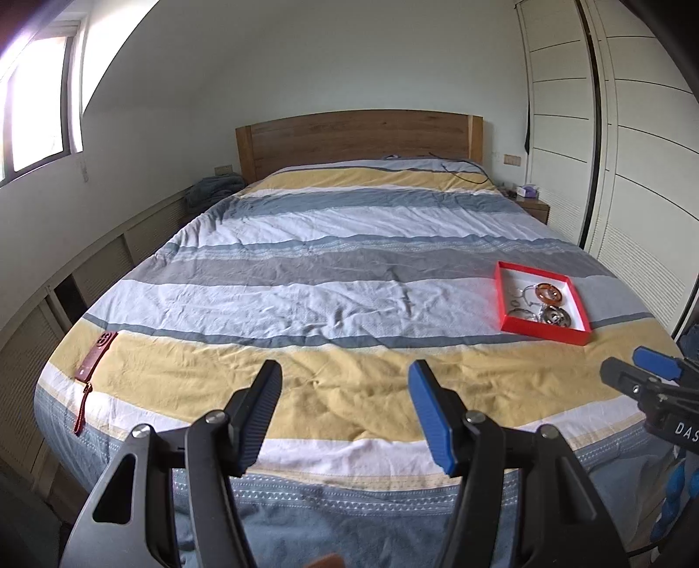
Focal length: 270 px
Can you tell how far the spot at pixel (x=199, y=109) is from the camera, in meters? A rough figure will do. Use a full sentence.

From where the picture was taken, the spot at pixel (x=199, y=109) is about 1.56 meters away.

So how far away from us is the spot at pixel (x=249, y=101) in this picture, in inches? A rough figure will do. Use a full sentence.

The z-distance from the camera to the spot at pixel (x=249, y=101) is 61 inches.

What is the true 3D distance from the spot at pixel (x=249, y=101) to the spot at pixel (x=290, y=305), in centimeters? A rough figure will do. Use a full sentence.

The 3D distance between the spot at pixel (x=249, y=101) and the spot at pixel (x=290, y=305) comes to 191 centimeters.

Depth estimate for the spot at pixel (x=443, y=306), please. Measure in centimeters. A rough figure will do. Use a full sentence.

The estimated depth of the spot at pixel (x=443, y=306) from the camera is 51 centimeters.

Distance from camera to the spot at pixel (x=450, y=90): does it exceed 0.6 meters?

Yes

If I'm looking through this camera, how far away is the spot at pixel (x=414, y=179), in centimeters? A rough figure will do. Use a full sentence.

From where the picture was taken, the spot at pixel (x=414, y=179) is about 144 centimeters away.

